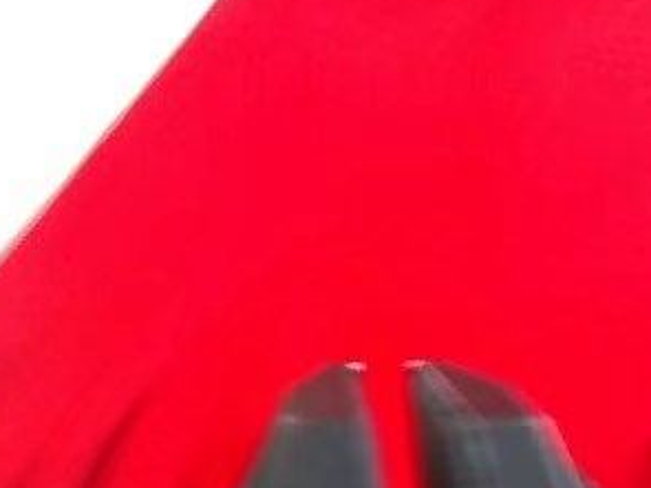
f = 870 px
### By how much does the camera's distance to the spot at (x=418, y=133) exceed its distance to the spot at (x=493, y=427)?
13.1 cm behind.

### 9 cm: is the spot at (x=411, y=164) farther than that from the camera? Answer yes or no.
Yes

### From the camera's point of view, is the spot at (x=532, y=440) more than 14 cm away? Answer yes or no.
No

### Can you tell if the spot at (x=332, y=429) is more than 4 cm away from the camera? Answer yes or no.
Yes

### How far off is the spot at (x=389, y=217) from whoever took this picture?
Maybe 18.6 cm.

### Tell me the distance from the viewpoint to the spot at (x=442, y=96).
Around 21.3 cm.

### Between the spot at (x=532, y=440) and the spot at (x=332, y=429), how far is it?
Best guess: 1.7 cm.

